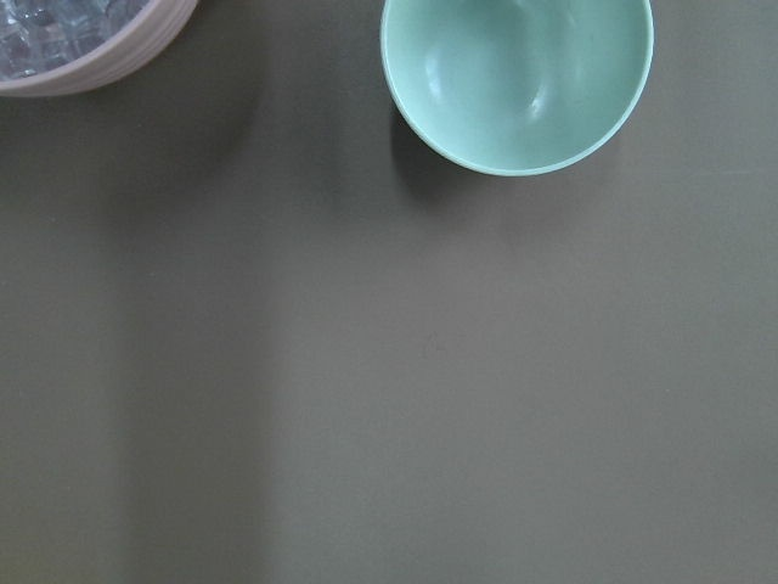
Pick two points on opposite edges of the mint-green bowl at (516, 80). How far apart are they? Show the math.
Real size: about 12.7 cm
Edges: (389, 88), (643, 88)
Apparent size = 643 - 389 = 254 px
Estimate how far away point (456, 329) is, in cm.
34.6
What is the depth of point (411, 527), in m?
0.35
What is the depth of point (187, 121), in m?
0.33
